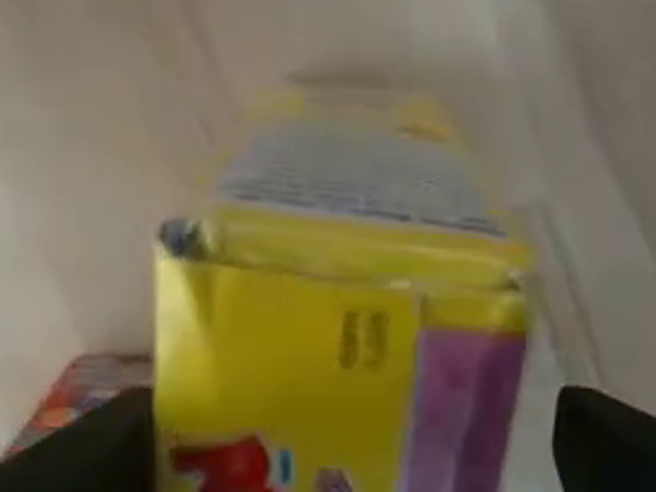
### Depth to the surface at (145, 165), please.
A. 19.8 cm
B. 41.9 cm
A.

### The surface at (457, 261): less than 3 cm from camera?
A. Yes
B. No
B.

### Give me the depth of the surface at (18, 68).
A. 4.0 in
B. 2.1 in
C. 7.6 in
C.

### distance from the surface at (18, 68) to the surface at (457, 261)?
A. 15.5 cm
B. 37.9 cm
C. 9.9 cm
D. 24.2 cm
A.

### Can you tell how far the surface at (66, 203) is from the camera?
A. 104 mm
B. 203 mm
B.

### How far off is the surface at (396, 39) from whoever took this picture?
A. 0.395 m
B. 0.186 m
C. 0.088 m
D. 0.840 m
B.

